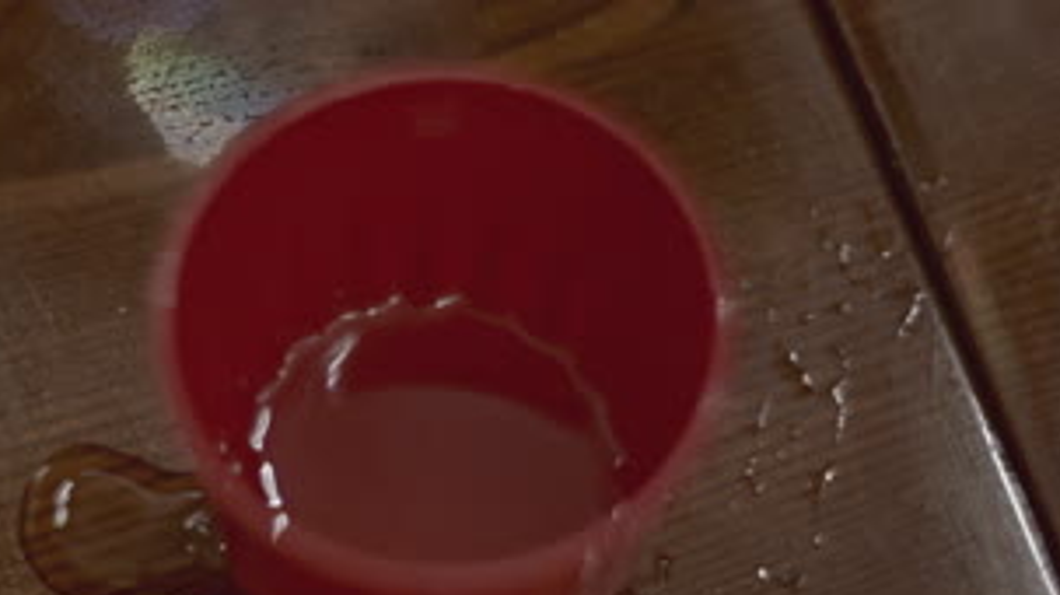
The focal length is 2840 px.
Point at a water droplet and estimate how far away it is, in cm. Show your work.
Pixel: (120, 530)
Opposite edges: (22, 498), (222, 565)
Span in pixels = sqrt((222 - 22)^2 + (565 - 498)^2) = 211 px
Physical span: about 2.3 cm
Distance = focal length * physical span / span in pixels = 2840 * 2.3 / 211 = 31.0 cm
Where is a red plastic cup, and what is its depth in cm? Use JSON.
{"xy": [421, 243], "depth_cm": 30.0}
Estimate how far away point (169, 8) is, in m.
0.331
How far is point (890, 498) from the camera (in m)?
0.307
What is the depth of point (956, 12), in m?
0.331
